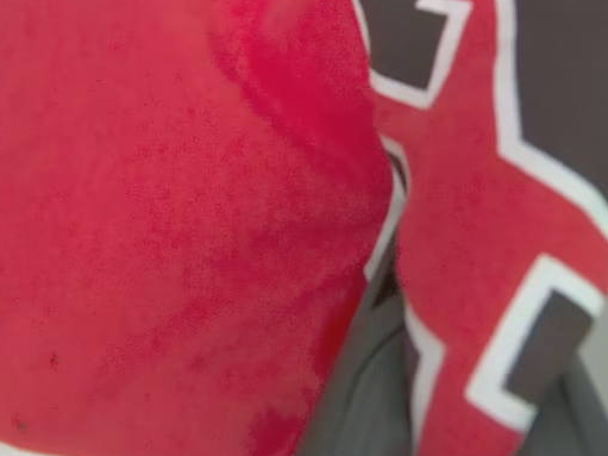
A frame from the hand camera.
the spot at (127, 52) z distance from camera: 14 cm
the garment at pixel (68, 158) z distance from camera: 14 cm
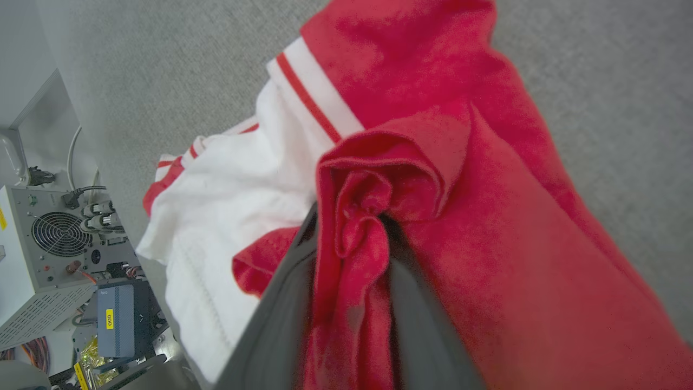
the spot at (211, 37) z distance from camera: 14 cm
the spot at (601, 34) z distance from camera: 9 cm
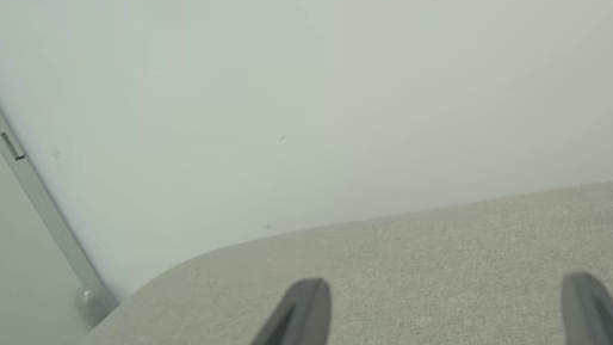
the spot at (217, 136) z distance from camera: 78 cm
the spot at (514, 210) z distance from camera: 45 cm
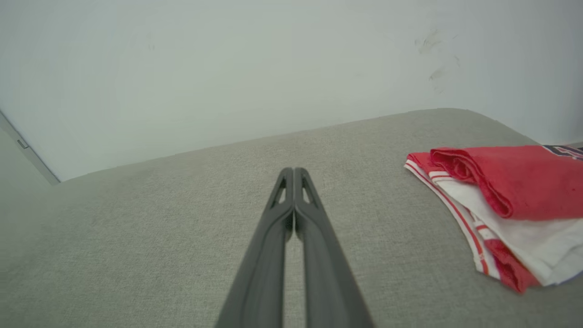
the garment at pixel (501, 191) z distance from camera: 19 cm
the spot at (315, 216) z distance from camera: 8 cm
